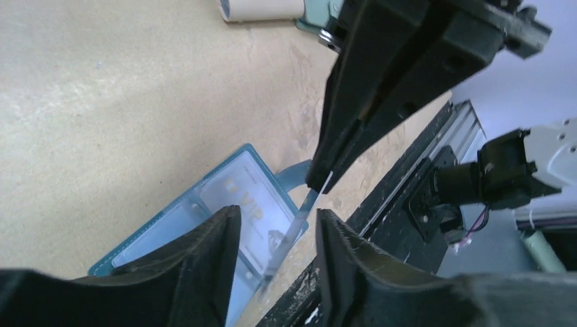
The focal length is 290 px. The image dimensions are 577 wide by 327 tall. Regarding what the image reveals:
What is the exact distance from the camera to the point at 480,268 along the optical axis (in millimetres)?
508

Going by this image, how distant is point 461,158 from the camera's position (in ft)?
1.84

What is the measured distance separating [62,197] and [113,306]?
182 mm

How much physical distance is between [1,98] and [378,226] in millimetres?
364

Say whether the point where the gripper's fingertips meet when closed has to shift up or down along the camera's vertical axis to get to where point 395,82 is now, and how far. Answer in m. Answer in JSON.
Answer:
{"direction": "up", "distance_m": 0.062}

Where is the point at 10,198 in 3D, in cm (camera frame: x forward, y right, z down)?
(17.1, -16.6, 2.0)

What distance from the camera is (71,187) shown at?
18.9 cm

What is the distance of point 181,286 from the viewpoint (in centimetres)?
7.5

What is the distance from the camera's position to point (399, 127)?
458mm

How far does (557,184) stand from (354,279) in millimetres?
382

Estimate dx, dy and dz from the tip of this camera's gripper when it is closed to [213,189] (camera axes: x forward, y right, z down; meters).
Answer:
(0.089, -0.056, -0.004)

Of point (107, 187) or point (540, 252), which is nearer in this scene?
point (107, 187)

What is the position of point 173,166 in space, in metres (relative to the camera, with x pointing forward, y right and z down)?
(0.232, -0.095, 0.001)

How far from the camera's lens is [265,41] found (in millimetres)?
322

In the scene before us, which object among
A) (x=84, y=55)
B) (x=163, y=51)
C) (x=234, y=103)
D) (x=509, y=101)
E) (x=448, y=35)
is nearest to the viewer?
(x=448, y=35)

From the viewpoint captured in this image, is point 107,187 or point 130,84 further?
point 130,84

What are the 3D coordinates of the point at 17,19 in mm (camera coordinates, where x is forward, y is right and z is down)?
(191, -180, -95)

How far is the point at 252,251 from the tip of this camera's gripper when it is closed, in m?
0.11

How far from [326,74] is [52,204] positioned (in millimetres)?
306

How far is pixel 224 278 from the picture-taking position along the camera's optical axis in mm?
123

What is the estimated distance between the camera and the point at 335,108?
0.15 m

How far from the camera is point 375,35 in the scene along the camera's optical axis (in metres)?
0.12

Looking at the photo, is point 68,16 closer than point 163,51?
Yes

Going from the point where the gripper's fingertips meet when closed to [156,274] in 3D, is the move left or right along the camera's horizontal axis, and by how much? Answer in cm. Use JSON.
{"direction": "left", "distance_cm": 2.4}

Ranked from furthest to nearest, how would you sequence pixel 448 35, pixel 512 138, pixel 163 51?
pixel 512 138
pixel 163 51
pixel 448 35

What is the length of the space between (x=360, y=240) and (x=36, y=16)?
0.834ft

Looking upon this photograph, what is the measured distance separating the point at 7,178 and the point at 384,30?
0.724 ft
